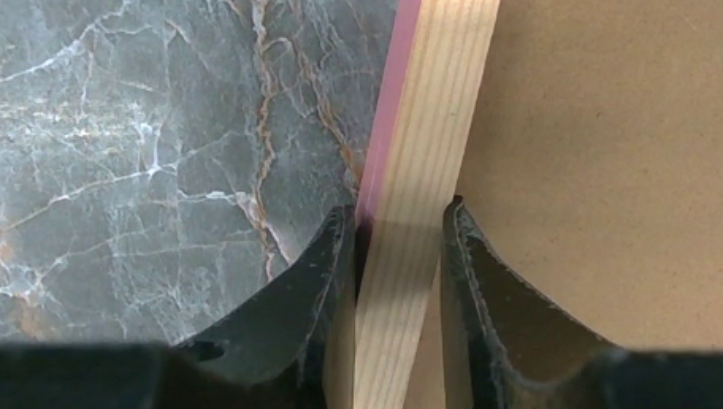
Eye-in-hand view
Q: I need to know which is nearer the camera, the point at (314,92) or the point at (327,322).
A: the point at (327,322)
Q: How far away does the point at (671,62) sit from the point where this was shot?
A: 15.0 cm
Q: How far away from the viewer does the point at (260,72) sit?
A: 14.5 cm
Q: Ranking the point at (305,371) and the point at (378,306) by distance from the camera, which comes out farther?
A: the point at (378,306)
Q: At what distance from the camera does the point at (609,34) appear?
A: 14.5 cm
